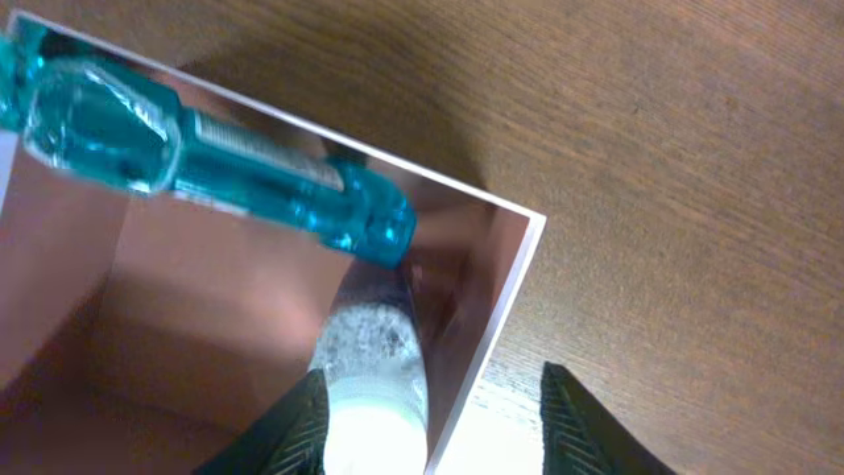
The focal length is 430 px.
[request] Which side of the frame should the arm head for if it wants to touch the bottle at (103, 123): right or left?
a: left
b: right
[reply] a
[request] Which direction, left or right, would you tug the bottle at (103, 123) to get it farther from the middle of the image?
a: left
b: right
[reply] a
